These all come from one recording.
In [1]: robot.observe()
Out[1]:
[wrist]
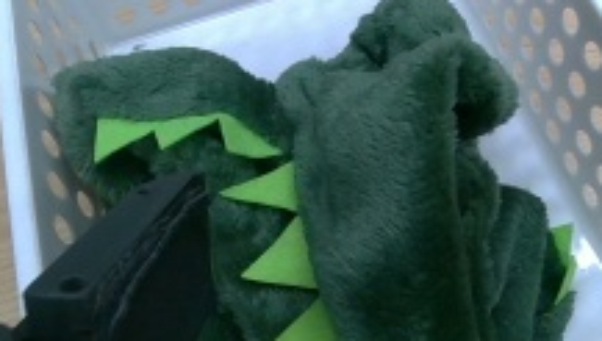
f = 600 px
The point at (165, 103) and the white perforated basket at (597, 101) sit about 5 inches from each other.
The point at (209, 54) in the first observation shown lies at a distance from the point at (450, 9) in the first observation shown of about 3 inches.
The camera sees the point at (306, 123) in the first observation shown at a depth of 6 inches.
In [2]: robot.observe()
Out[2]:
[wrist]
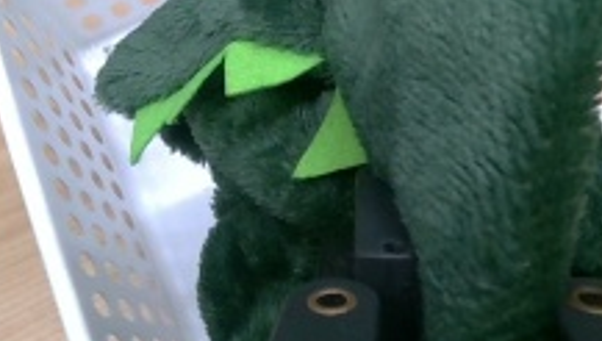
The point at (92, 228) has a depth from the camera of 9 inches.
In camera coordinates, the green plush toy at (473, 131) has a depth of 3 inches.
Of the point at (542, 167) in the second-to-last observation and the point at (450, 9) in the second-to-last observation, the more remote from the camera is the point at (542, 167) in the second-to-last observation.
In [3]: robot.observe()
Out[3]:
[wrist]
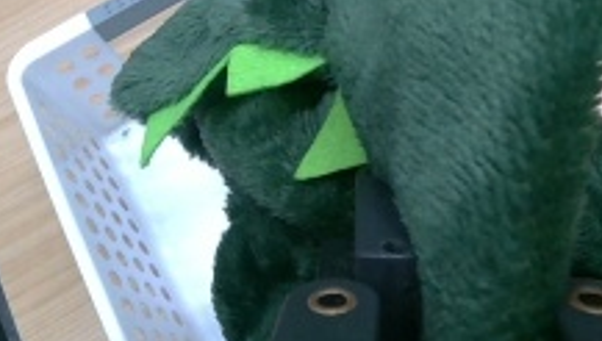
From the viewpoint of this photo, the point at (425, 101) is 3 inches away.
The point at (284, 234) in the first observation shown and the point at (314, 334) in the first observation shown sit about 1 inch from each other.
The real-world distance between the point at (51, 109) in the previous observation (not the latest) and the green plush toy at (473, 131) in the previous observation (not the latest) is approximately 8 inches.
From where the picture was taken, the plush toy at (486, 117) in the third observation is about 3 inches away.
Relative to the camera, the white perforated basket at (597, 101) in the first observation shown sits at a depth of 7 inches.
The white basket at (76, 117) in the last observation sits 13 inches from the camera.
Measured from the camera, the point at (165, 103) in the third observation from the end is 6 inches away.
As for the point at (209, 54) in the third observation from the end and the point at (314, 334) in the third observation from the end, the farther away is the point at (209, 54) in the third observation from the end.
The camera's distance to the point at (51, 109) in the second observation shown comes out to 9 inches.
